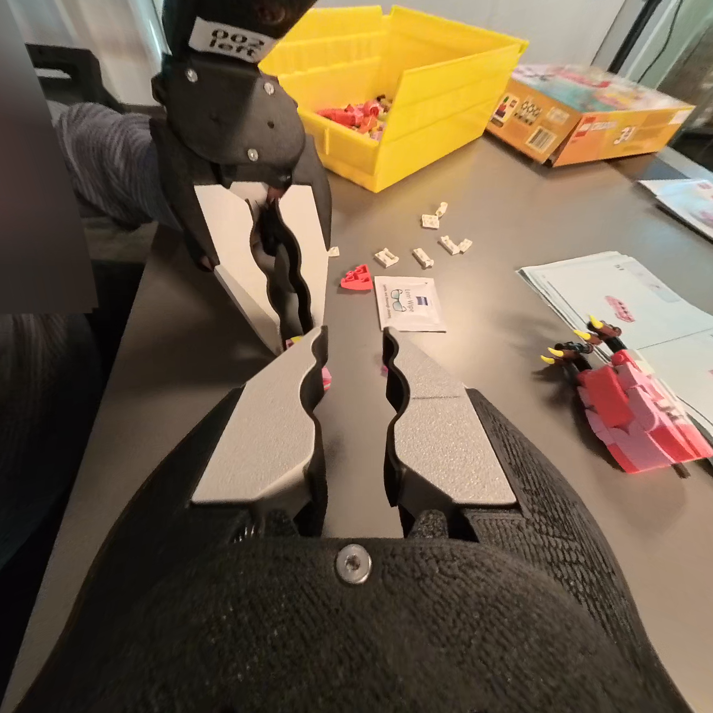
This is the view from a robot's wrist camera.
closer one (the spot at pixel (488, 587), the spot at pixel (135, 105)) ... the spot at pixel (488, 587)
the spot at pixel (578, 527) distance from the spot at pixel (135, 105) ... 119.6 inches
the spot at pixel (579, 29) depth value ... 93.8 inches
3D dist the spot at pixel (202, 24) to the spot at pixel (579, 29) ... 150.0 inches
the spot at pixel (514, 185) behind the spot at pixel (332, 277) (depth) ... 5.0 inches
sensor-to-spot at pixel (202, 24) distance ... 5.0 inches
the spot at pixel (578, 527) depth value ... 2.3 inches
